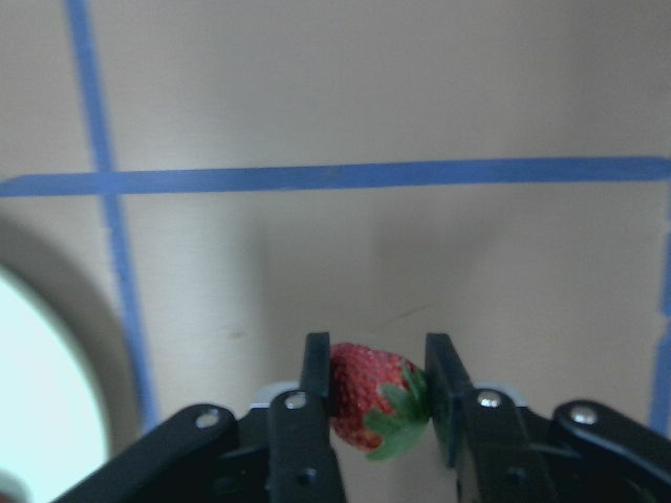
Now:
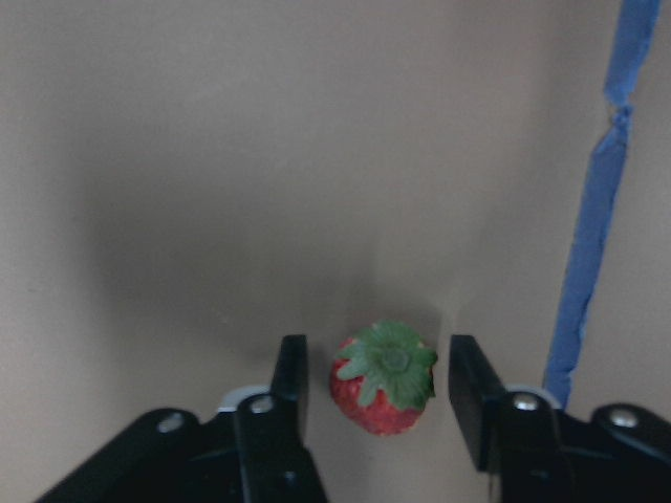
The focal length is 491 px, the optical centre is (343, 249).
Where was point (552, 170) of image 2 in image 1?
[627, 358]
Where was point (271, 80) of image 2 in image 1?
[440, 310]
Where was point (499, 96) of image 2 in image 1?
[589, 316]
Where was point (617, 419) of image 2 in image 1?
on the gripper
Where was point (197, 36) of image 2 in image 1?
[395, 287]
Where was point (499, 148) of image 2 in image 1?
[591, 346]
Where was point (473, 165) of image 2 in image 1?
[574, 356]
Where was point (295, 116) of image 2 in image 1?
[455, 330]
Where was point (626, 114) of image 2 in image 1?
out of view
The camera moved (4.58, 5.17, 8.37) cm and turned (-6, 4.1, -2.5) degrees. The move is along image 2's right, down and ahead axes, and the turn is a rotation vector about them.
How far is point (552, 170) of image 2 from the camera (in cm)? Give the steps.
Same point in image 1: (627, 358)
Lens distortion: small
Without the rotation = (627, 358) rotated by (6, -4.1, 2.5) degrees = (574, 313)
Shift in y = 313 − 170 = 143 px
Pixels from centre = 313 − 249 = 64 px
Depth = (focal length × move down − pixels from centre × move ahead) ÷ shift = (491 × 5.17 − 64 × 8.37) ÷ 143 = (2538.47 − 535.68) ÷ 143 = 2002.79 ÷ 143 = 14.0 cm
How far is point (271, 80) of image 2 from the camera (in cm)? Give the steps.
Same point in image 1: (440, 310)
Lens distortion: small
Without the rotation = (440, 310) rotated by (6, -4.1, 2.5) degrees = (402, 261)
Shift in y = 261 − 80 = 181 px
Pixels from centre = 261 − 249 = 12 px
Depth = (focal length × move down − pixels from centre × move ahead) ÷ shift = (491 × 5.17 − 12 × 8.37) ÷ 181 = (2538.47 − 100.44) ÷ 181 = 2438.03 ÷ 181 = 13.5 cm
